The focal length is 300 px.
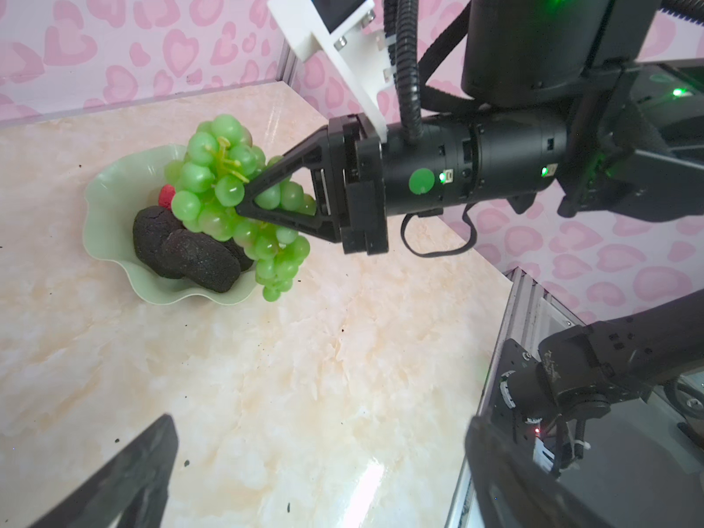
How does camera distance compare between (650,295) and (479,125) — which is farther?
(650,295)

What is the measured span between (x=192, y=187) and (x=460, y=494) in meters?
0.418

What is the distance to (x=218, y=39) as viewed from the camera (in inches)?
21.97

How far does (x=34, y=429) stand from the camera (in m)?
0.217

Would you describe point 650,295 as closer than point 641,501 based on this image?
No

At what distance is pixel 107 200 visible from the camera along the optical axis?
29.6 cm

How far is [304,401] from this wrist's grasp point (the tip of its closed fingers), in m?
0.264

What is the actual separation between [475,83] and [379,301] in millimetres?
341

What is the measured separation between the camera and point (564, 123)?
0.176 m

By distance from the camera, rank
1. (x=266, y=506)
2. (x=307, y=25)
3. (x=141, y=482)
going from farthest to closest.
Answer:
(x=266, y=506) > (x=307, y=25) > (x=141, y=482)

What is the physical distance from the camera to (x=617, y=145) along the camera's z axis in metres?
0.163

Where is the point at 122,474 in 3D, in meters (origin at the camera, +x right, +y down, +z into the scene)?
(-0.054, 0.047, 0.064)

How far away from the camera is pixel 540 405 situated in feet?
1.417

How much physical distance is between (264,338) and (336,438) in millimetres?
135

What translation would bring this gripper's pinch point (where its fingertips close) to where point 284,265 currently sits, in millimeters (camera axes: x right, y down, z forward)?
(-41, -50, 128)

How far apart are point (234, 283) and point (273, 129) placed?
1.278ft

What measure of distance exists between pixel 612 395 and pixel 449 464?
0.195 metres

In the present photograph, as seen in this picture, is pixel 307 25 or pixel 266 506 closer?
pixel 307 25

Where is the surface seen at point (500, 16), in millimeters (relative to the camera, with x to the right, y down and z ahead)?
(65, -104, 141)

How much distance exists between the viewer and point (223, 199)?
18.1 cm

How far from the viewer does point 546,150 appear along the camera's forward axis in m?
0.179

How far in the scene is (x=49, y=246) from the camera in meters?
0.292

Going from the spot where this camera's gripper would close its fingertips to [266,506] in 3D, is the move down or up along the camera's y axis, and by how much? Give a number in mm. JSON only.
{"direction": "down", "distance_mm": 160}

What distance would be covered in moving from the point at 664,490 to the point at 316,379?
23.17 inches

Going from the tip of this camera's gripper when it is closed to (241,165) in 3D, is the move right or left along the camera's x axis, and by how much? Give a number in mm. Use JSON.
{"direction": "left", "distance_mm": 59}

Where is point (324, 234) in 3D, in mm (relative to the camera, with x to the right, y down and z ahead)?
(-20, -19, 200)

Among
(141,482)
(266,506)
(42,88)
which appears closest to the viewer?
(141,482)
